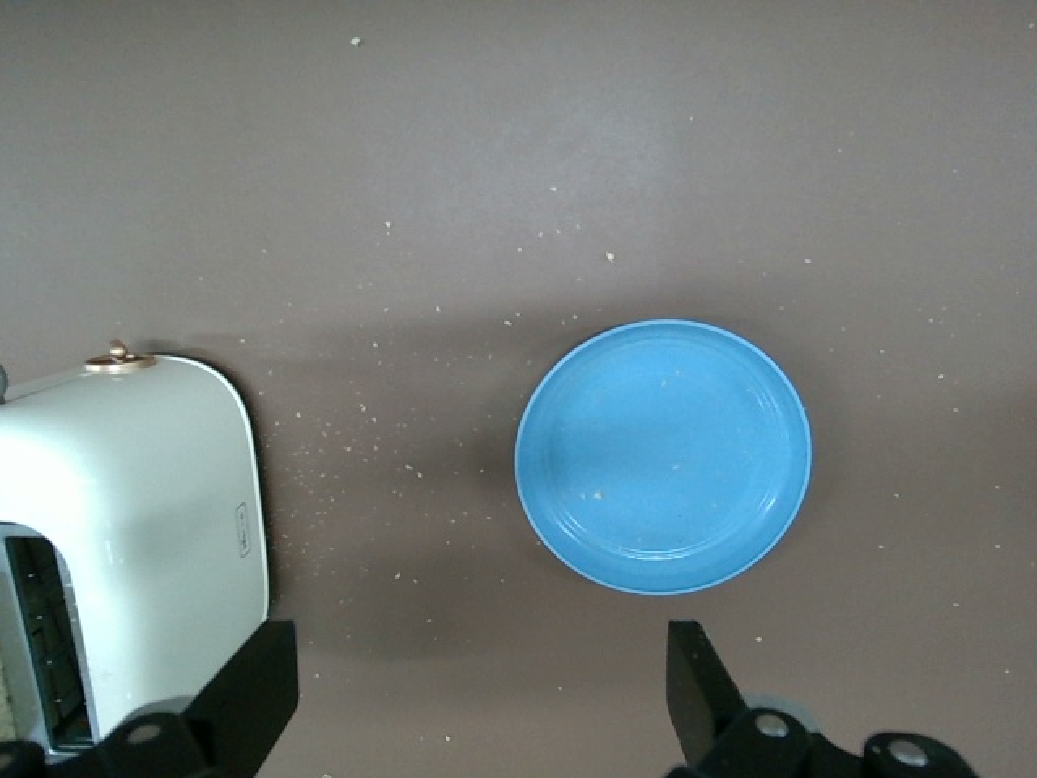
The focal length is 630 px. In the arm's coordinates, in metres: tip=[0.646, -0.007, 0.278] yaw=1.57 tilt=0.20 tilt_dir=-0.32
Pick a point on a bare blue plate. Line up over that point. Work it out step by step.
Bare blue plate: at (666, 456)
Spot straight below the gripper: (534, 373)
Error right in the image: about 0.093 m
Error up in the image: about -0.059 m
Image right, in the arm's axes = (cos(yaw), sin(yaw)) = (cos(1.57), sin(1.57)) = (0.001, 1.000)
Image up, in the arm's axes = (-sin(yaw), cos(yaw)) = (-1.000, 0.001)
Move = error right * image right + error up * image up = 0.093 * (0.001, 1.000) + (-0.059) * (-1.000, 0.001) = (0.059, 0.093) m
New position = tip + move = (0.646, -0.007) + (0.059, 0.093) = (0.705, 0.086) m
Distance to move = sqrt(0.059^2 + 0.093^2) = 0.110 m
Lined up before the move (within 0.02 m)? 0.110 >= 0.02, so no
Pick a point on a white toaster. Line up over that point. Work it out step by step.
White toaster: at (140, 512)
Spot straight below the gripper: (534, 373)
Error right in the image: about -0.201 m
Error up in the image: about -0.039 m
Image right, in the arm's axes = (cos(yaw), sin(yaw)) = (cos(1.57), sin(1.57)) = (0.001, 1.000)
Image up, in the arm's axes = (-sin(yaw), cos(yaw)) = (-1.000, 0.001)
Move = error right * image right + error up * image up = -0.201 * (0.001, 1.000) + (-0.039) * (-1.000, 0.001) = (0.039, -0.201) m
New position = tip + move = (0.646, -0.007) + (0.039, -0.201) = (0.685, -0.208) m
Distance to move = sqrt(0.039^2 + (-0.201)^2) = 0.205 m
Lined up before the move (within 0.02 m)? 0.205 >= 0.02, so no
